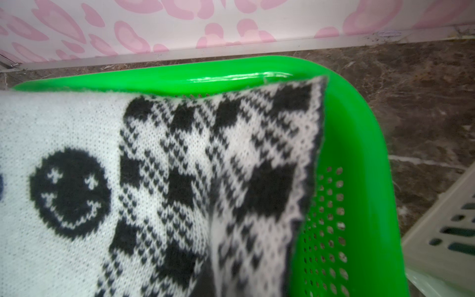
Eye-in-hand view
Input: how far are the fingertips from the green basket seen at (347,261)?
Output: roughly 5.8 centimetres
